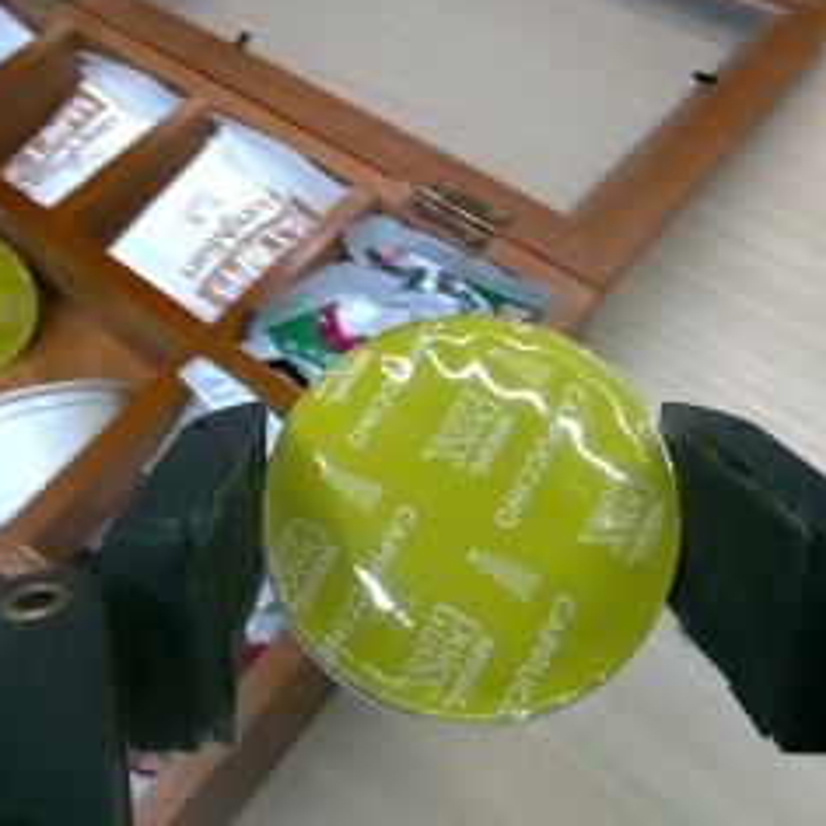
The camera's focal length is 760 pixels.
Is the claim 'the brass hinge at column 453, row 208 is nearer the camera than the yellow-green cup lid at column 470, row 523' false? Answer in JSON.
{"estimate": "yes"}

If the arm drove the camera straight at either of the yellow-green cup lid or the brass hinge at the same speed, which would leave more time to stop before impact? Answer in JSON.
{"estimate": "the brass hinge"}

